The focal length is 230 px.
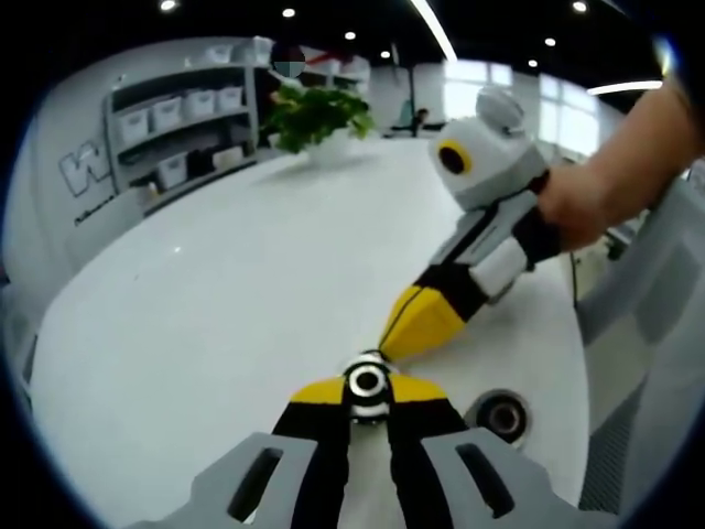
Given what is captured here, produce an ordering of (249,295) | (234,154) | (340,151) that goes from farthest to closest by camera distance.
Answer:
(234,154) > (340,151) > (249,295)

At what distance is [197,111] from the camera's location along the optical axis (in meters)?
1.264

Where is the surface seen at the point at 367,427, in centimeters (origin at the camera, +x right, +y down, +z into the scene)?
(0.3, 9.1, 11.4)

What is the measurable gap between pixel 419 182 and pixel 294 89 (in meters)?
0.526

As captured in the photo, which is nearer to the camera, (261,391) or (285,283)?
(261,391)

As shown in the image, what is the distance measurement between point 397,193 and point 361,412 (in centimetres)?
40.2

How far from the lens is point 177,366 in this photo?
14.5 cm

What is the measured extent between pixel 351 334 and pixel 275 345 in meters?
0.060

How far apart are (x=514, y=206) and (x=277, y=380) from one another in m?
0.191

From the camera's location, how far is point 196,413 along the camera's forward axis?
11.3 centimetres

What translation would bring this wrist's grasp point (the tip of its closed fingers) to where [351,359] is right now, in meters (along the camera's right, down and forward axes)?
(-0.009, -0.006, 0.016)

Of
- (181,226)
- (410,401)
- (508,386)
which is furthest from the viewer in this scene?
(181,226)

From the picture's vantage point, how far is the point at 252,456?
4.7cm

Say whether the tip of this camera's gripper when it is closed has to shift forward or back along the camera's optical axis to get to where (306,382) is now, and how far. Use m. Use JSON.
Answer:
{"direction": "forward", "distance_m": 0.025}

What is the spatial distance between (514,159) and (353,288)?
6.70 inches

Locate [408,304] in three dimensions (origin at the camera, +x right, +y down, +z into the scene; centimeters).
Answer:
(2.8, 2.0, 13.5)

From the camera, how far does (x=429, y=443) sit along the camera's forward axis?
0.054 metres

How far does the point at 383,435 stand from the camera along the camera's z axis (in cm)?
10.9

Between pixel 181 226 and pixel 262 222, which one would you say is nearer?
pixel 262 222

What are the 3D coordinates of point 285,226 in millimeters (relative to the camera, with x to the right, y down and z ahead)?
(-116, -68, 344)

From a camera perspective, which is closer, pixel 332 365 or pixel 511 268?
pixel 511 268

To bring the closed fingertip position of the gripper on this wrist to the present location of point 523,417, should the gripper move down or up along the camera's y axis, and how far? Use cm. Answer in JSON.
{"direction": "down", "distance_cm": 2.1}

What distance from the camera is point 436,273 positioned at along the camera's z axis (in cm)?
14.5

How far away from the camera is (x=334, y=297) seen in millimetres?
209

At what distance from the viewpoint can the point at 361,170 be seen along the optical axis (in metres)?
0.622

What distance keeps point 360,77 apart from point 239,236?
435.3 centimetres

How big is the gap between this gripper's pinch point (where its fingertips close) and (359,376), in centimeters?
0.5
